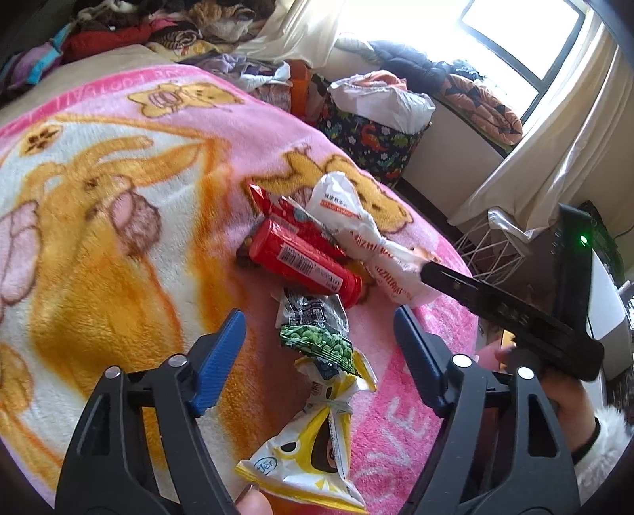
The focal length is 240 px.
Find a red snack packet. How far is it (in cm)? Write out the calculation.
Position in the image: (285, 211)
Endpoints: (250, 189), (337, 245)
Size in the image = sqrt((337 - 250)^2 + (245 - 189)^2) = 103 px
Real size ≈ 8.7 cm
Distance = focal length * real size / size in the image = 240 * 8.7 / 103 = 20.3 cm
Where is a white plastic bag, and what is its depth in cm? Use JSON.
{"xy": [395, 267], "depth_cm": 21.5}
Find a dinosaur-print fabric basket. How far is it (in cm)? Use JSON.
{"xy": [379, 149], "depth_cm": 101.8}
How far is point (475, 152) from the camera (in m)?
1.097
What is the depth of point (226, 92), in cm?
40.9
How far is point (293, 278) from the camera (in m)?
0.174
